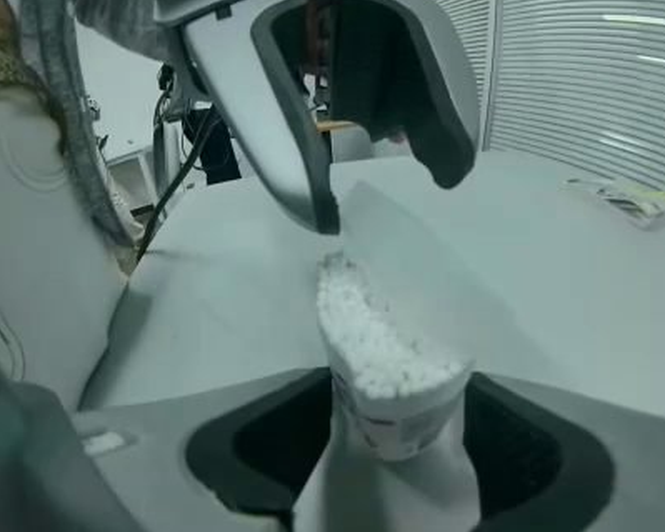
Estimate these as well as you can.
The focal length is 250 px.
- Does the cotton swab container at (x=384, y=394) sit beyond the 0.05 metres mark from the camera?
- Yes.
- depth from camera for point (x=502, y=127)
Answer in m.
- 0.754 metres.
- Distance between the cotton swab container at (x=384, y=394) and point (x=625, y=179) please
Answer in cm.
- 88.2 centimetres.
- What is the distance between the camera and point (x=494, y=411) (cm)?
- 6.9 centimetres.
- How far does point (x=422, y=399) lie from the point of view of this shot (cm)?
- 7.4 centimetres.
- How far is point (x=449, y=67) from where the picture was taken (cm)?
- 7.0 centimetres.
